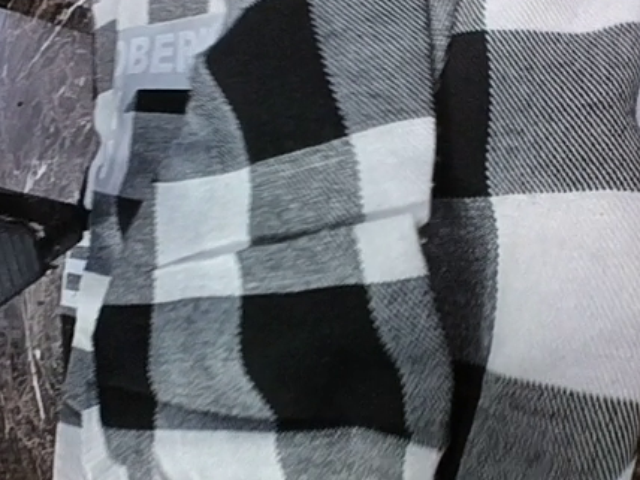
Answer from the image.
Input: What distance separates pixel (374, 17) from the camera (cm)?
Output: 10.5 cm
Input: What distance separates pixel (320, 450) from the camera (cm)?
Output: 11.8 cm
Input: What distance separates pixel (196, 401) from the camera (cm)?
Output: 13.4 cm
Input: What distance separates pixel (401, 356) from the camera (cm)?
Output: 10.1 cm
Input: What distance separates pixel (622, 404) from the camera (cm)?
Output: 7.4 cm
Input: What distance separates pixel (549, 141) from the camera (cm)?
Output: 8.5 cm
